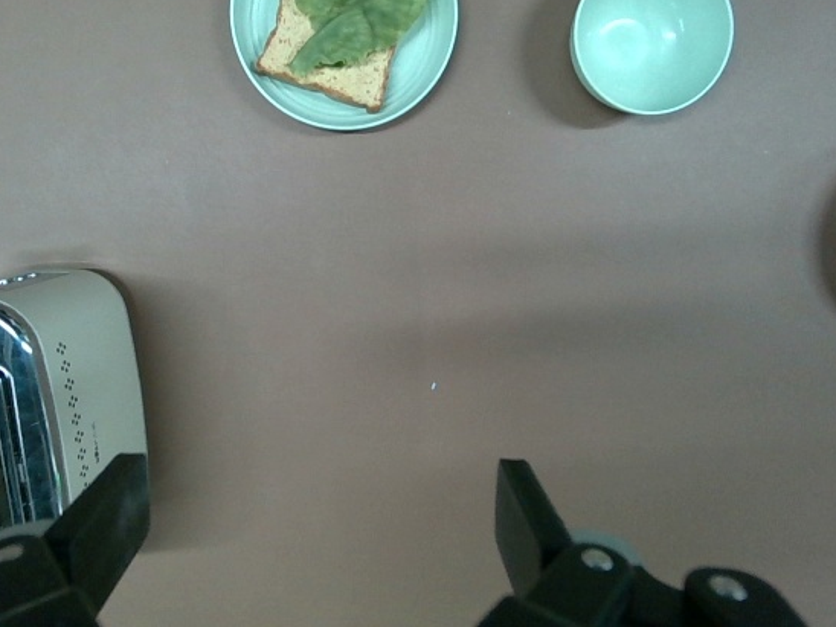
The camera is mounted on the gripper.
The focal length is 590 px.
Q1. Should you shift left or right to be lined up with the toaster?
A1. left

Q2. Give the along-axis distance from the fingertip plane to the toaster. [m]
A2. 0.221 m

